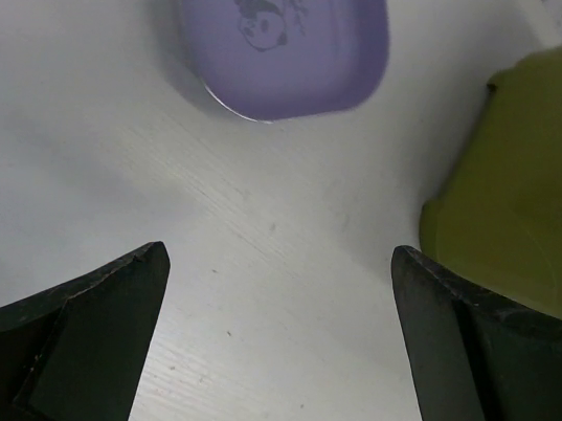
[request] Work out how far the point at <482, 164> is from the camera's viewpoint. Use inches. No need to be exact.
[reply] 13 in
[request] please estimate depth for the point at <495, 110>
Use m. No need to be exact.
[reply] 0.34 m
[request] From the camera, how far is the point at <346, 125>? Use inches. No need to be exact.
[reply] 12 in
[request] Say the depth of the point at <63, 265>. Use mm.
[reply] 239 mm
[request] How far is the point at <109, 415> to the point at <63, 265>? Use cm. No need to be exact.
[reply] 16 cm
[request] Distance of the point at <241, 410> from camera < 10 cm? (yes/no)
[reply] no
